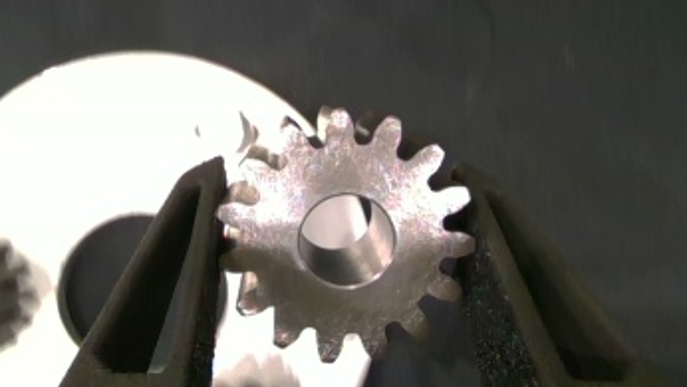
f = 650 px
Behind the point at (122, 284), at a greater camera distance, sits the point at (165, 149), by 94 mm.
The point at (564, 352) appears at a camera distance of 91 mm.
The distance between the lens and the point at (392, 241) is 107 mm.
The estimated depth of the point at (145, 50) from the camera is 191 mm.
